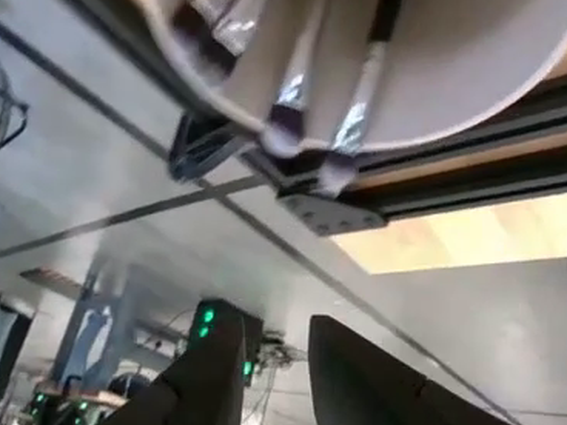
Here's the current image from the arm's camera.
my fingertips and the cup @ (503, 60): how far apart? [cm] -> 7.8
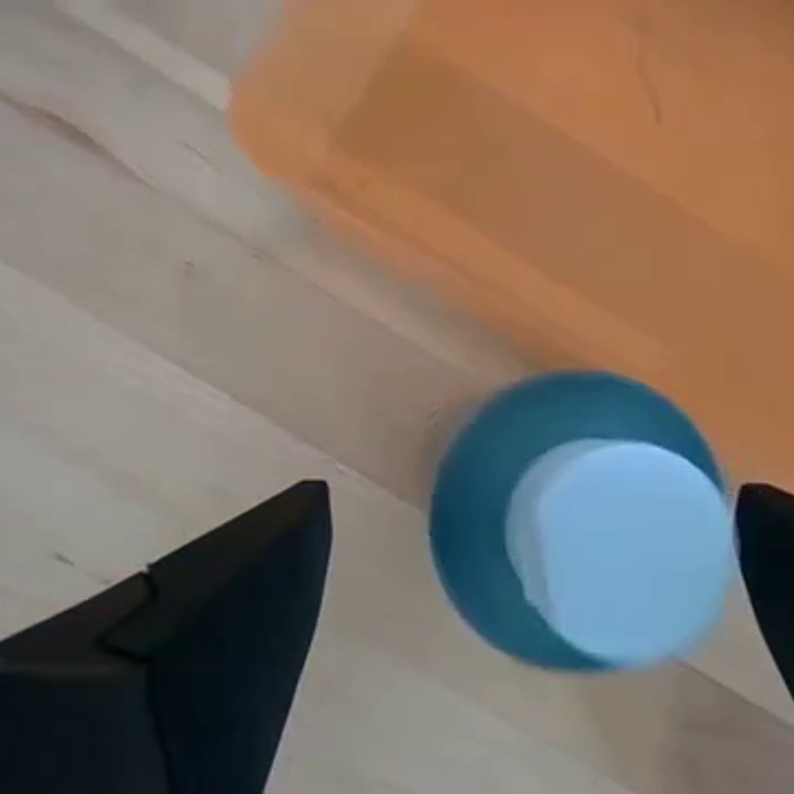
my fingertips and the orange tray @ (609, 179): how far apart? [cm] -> 18.1
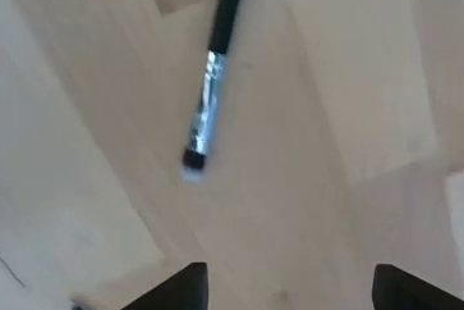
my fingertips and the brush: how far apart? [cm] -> 9.7
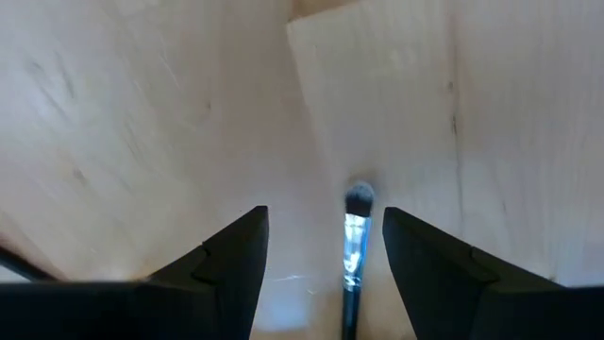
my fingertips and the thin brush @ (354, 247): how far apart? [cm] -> 2.7
